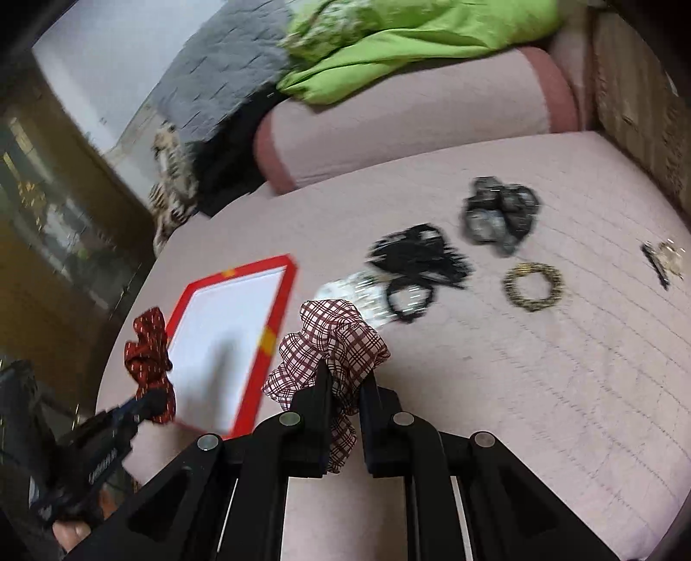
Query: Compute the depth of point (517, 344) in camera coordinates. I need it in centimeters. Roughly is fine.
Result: 19 centimeters
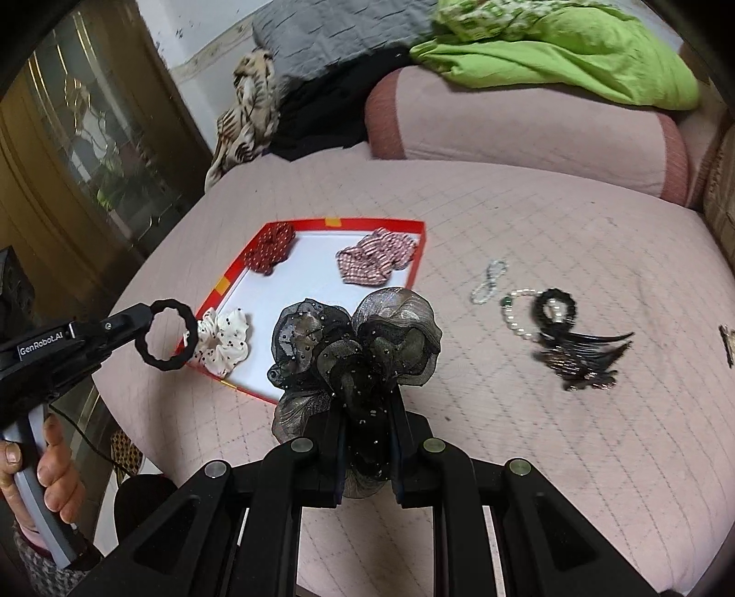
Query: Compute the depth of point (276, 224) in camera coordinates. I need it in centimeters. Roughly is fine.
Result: 41 centimeters
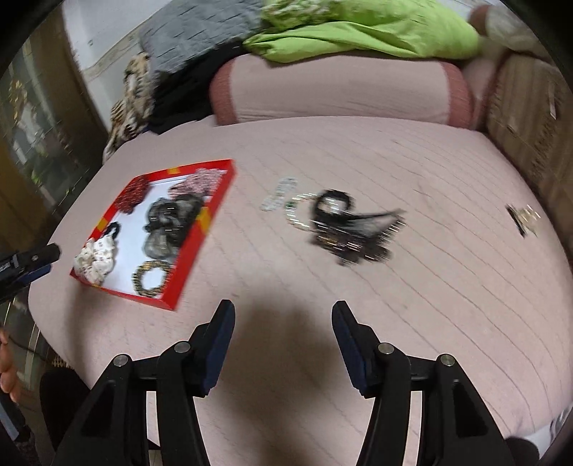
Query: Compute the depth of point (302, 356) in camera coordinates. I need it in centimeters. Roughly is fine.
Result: 17 centimeters
